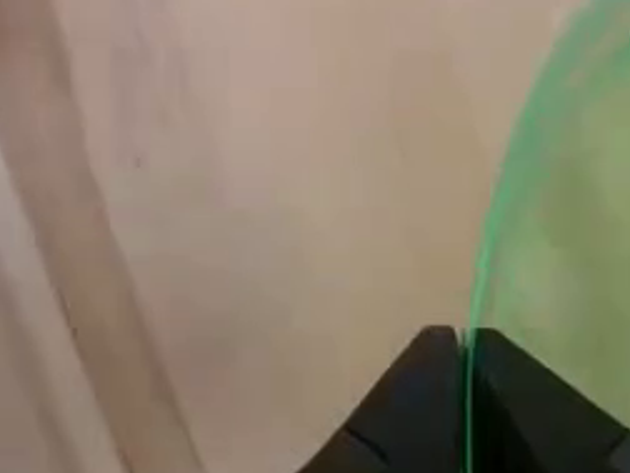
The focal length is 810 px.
Out of the surface at [256, 143] and the surface at [563, 156], which one is the farther away?
surface at [563, 156]
Need depth of the surface at [178, 374] from the camera. [metres] Number only.
0.148
Distance of the surface at [428, 3] from the lens? [metres] Number only.
0.170
What distance separates the surface at [406, 131] from the camera? [metres] Number only.
0.166
Depth reading at the surface at [536, 138]? [metres] Number only.
0.178
How far back from the lens is the surface at [378, 196]? [metres] Number only.
0.164
